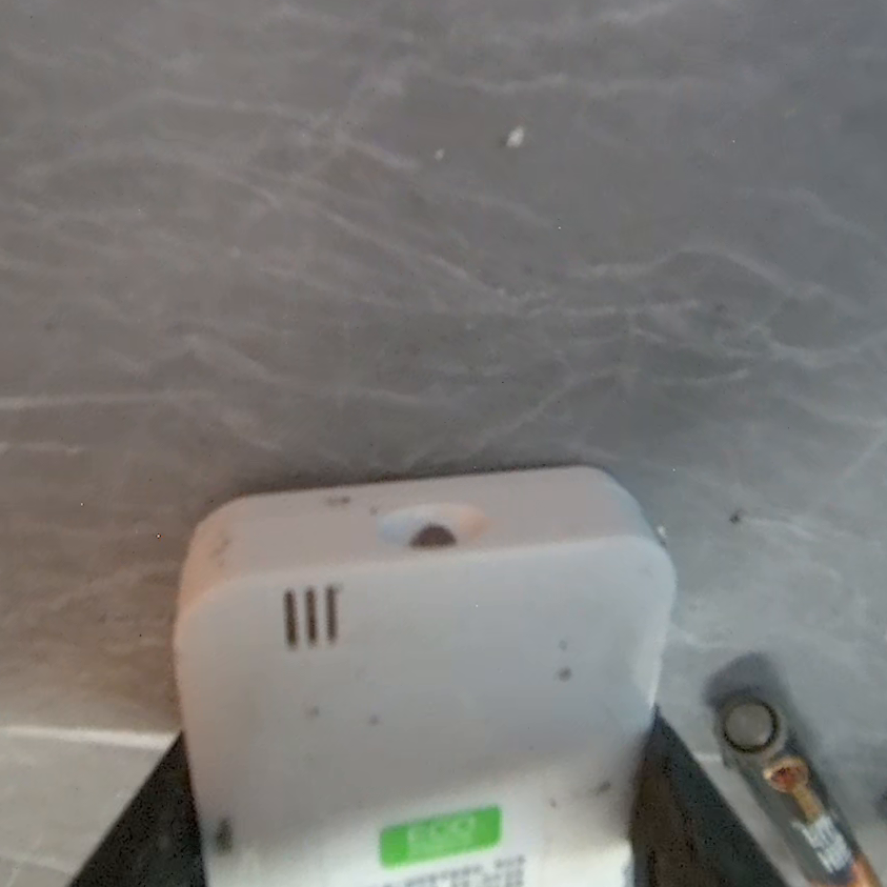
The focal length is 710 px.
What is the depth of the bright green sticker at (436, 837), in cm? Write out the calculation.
Real size ≈ 1.5 cm
Edges: (380, 850), (501, 824)
Apparent size = √((501 - 380)² + (850 - 824)²) = 124 px
Depth = focal length · real size / apparent size = 710 · 1.5 / 124 = 8.6 cm
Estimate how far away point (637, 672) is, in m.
0.08
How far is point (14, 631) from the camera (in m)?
0.10
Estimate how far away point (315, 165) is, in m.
0.07
